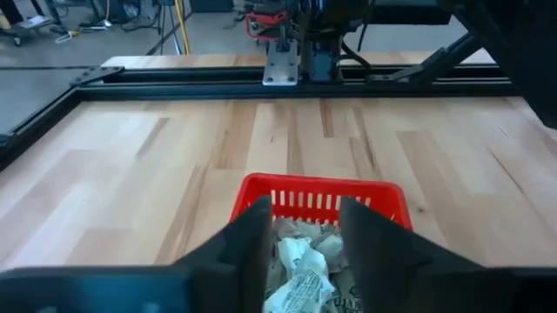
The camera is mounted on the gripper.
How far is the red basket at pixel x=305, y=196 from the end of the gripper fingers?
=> Approx. 10.2 centimetres.
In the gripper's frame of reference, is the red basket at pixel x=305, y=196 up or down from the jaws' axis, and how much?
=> Down 4.2 centimetres.
